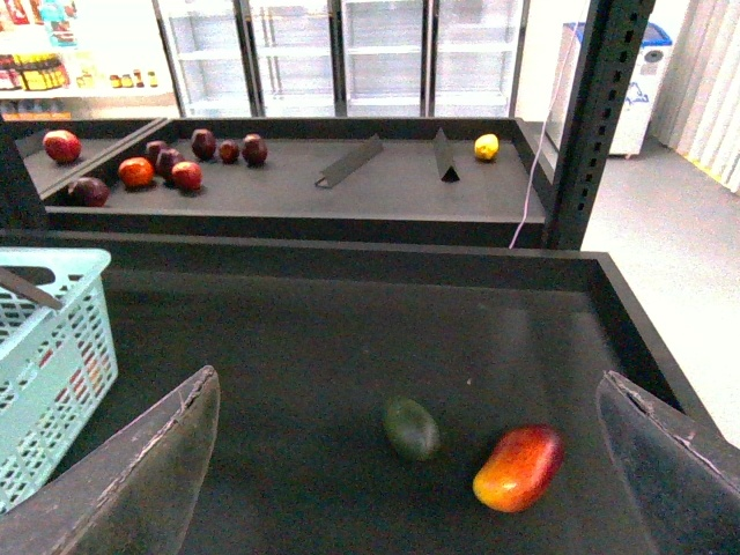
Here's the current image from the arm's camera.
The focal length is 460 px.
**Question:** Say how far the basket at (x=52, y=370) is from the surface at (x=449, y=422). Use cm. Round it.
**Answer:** 46 cm

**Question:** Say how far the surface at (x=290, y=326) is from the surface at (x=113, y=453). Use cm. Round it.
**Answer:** 68 cm

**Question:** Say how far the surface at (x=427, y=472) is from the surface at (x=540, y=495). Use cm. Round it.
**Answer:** 12 cm

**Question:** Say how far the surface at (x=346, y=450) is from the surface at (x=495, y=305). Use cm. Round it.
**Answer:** 37 cm

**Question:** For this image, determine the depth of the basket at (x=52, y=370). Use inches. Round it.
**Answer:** 19 in

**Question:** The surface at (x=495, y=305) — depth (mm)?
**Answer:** 775 mm

